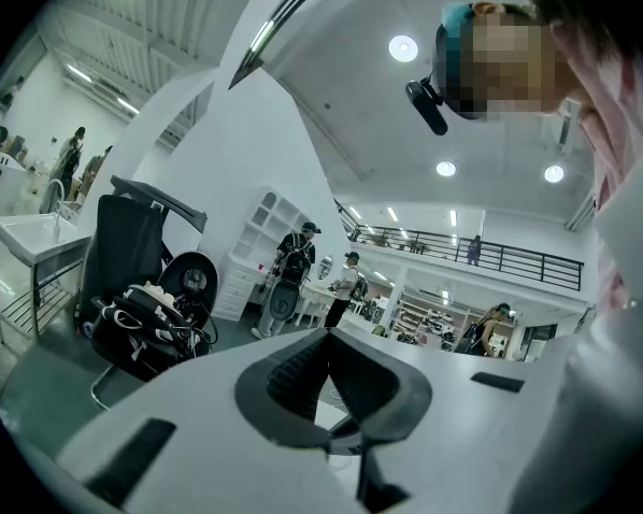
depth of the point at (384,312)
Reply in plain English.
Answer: Relative to the camera, the point at (384,312) sits at a depth of 452.9 centimeters.
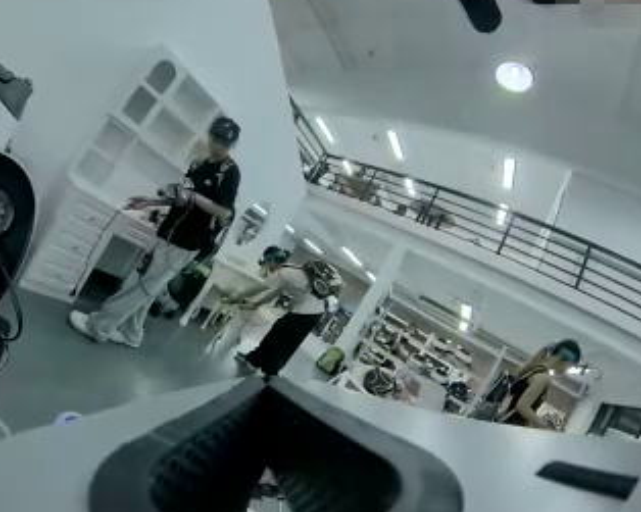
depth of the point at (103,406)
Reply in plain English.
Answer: Relative to the camera, the point at (103,406) sits at a depth of 115.8 centimeters.
